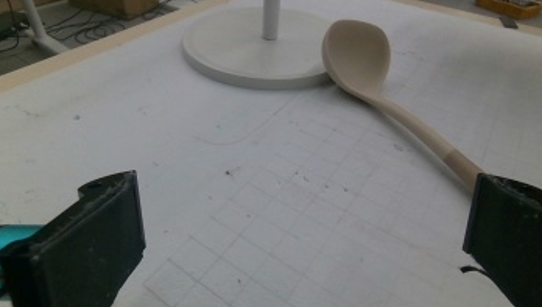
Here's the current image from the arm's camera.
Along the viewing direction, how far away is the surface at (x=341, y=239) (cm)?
Around 21.9 cm.

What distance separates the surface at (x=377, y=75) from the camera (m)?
Its depth is about 0.363 m.

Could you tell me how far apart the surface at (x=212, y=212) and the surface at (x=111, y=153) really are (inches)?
Looks like 4.1 in.

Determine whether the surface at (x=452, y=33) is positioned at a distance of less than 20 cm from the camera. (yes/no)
no

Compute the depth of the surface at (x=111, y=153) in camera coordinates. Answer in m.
Estimated at 0.270 m.

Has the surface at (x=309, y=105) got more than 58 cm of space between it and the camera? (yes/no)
no

